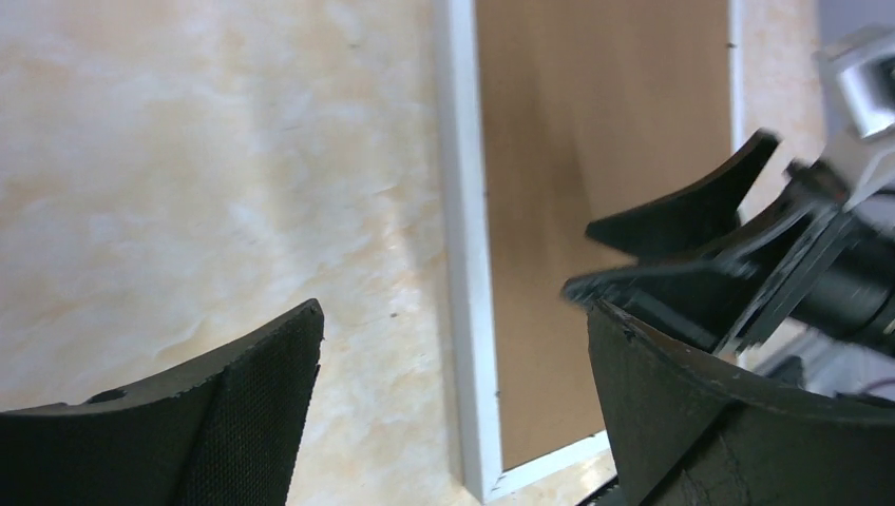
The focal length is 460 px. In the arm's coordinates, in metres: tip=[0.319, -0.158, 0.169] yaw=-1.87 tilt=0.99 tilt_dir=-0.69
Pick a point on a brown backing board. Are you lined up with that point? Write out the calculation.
Brown backing board: pixel (604, 71)
Going straight down, the gripper lands at: (329, 286)
Error right in the image ~ 0.216 m
Error up in the image ~ 0.174 m
Image right, in the arm's axes = (cos(yaw), sin(yaw)) = (cos(-1.87), sin(-1.87)) = (-0.295, -0.956)
Image up, in the arm's axes = (-sin(yaw), cos(yaw)) = (0.956, -0.295)
Move = error right * image right + error up * image up = 0.216 * (-0.295, -0.956) + 0.174 * (0.956, -0.295) = (0.103, -0.258) m
New position = tip + move = (0.319, -0.158) + (0.103, -0.258) = (0.422, -0.416) m
Distance to move = sqrt(0.103**2 + (-0.258)**2) = 0.278 m
Lined up (within 0.02 m)? 0.278 >= 0.02, so no
